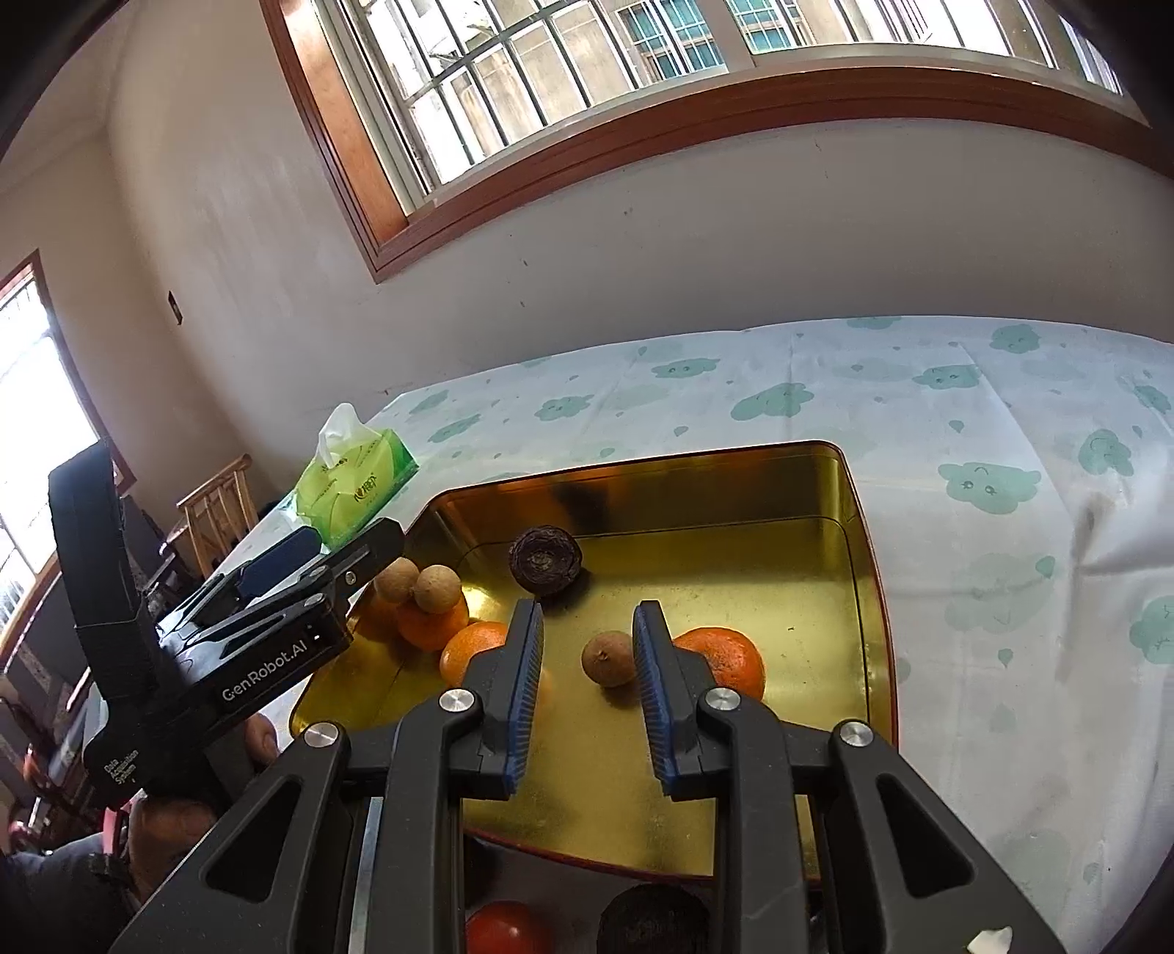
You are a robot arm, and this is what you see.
**Question:** Which is farther out, the dark wrinkled fruit at x=547, y=559 or the orange at x=723, y=660?
**Answer:** dark wrinkled fruit

**Question:** I'd like to know the width of the dark wrinkled fruit at x=547, y=559. In meters, please. Roughly is fine. Leave out the unit.
**Answer:** 0.04

**Question:** Which one is closer up, the gold tin tray at x=734, y=499 or the green tissue pack at x=352, y=488?
**Answer:** gold tin tray

